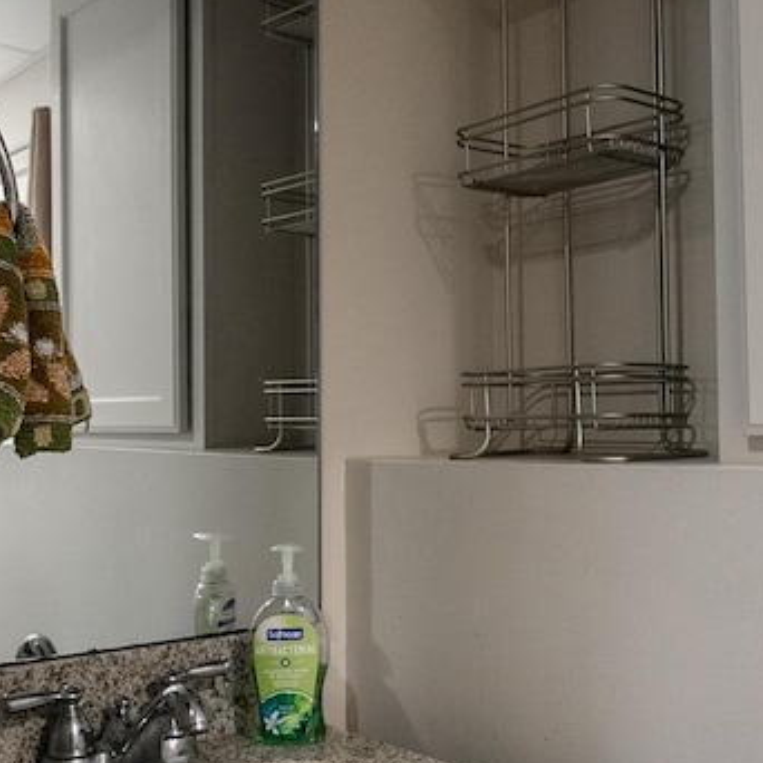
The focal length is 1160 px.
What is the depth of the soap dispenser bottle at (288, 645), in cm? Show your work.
Endpoints: (283, 545), (293, 746)
Actual span ~ 24.7 cm
Span in pixels = sqrt((293 - 283)**2 + (746 - 545)**2) = 201 px
Distance = focal length * actual span / span in pixels = 1160 * 24.7 / 201 = 142.5 cm
